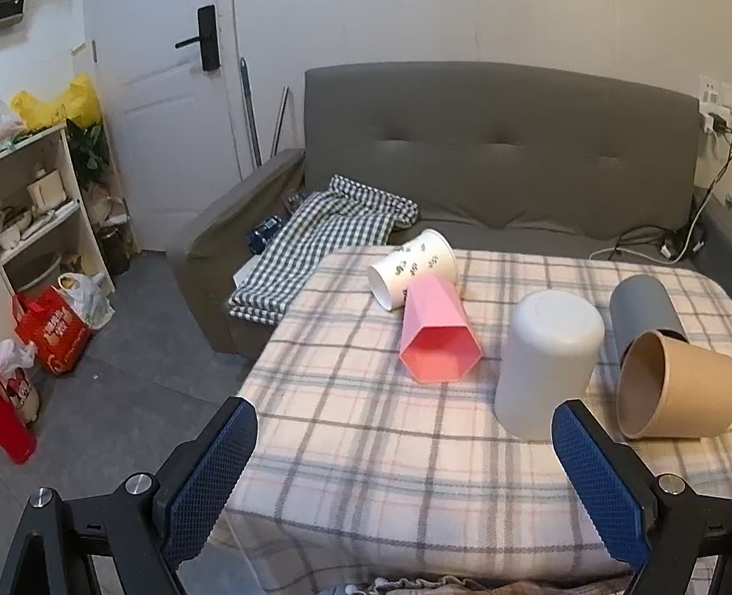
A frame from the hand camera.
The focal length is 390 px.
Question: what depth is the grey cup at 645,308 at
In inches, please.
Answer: 11.4 in

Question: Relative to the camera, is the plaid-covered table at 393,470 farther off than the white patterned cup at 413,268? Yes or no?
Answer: No

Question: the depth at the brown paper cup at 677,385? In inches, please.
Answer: 8.0 in

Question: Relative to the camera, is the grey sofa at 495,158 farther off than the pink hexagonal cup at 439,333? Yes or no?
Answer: Yes

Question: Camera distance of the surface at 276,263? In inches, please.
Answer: 34.4 in

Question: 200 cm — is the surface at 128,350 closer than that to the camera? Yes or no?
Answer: Yes

